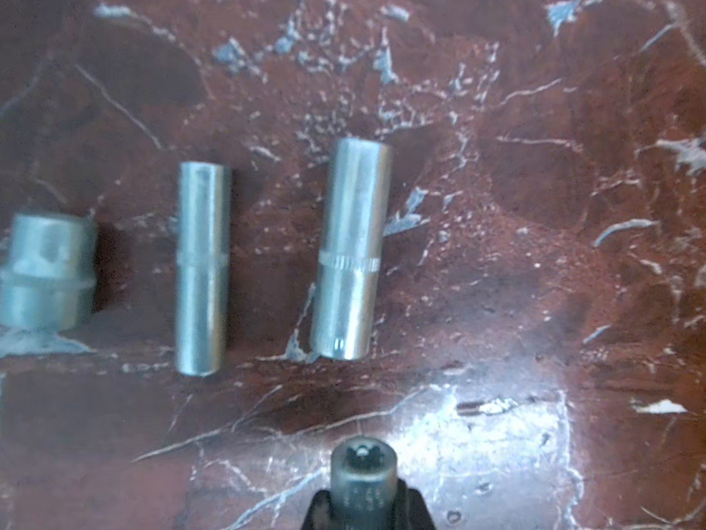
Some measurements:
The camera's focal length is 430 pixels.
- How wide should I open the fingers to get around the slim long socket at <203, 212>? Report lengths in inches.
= 0.4
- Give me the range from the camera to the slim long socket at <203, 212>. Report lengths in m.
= 0.097
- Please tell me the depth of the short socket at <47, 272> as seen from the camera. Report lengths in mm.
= 92
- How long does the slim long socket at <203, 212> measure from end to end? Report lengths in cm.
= 4.6
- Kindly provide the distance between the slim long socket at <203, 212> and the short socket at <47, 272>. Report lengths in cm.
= 3.5
